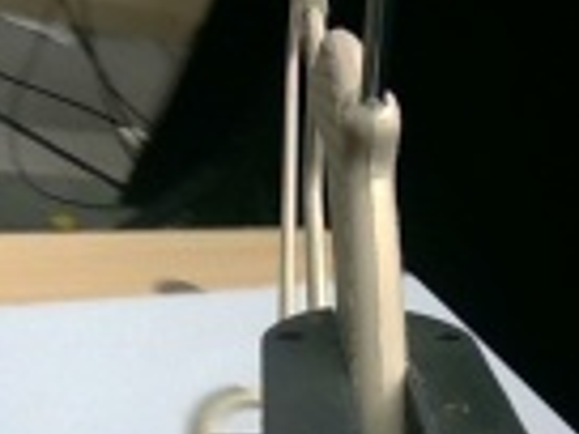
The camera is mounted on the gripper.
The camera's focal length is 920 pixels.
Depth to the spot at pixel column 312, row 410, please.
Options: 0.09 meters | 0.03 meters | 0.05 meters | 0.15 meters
0.09 meters
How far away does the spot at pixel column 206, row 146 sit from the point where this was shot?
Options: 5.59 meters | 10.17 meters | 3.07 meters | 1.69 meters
1.69 meters
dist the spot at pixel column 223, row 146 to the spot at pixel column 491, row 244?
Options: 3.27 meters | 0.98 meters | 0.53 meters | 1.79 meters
0.53 meters
